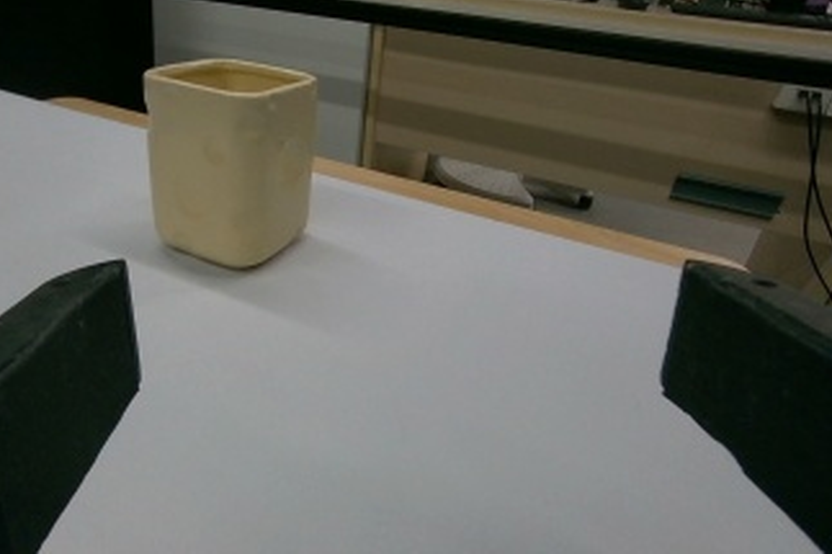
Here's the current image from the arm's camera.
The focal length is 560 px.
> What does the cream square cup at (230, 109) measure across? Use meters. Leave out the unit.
0.095
